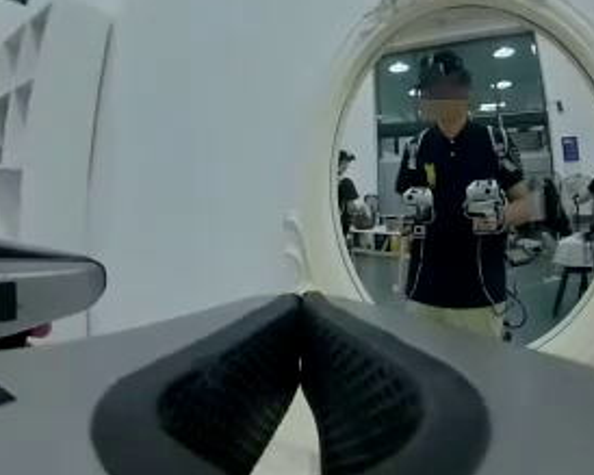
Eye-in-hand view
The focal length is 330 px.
lens-to-point (x=538, y=152) distance (centimetres)	43.3
distance from camera to point (x=79, y=118) (centimetres)	104.9
direct distance point (x=79, y=118)–point (x=376, y=406) (centimetres)	136.3
nearest pick (point (x=376, y=406), point (x=76, y=181))	point (x=376, y=406)
point (x=46, y=44) depth (centimetres)	86.7
point (x=358, y=135)-point (x=569, y=103) closer to camera	point (x=569, y=103)
